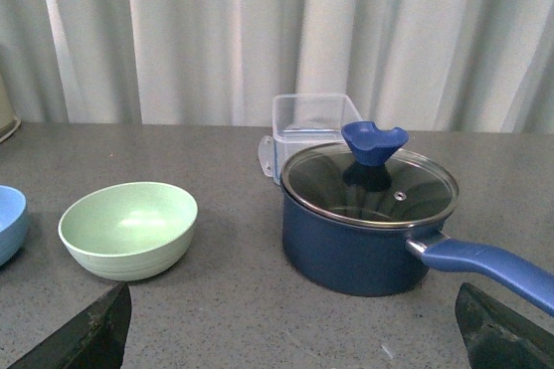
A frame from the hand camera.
Input: What is the fingertip distance to the green bowl at pixel column 127, row 231? A rough figure will do.
Output: 38cm
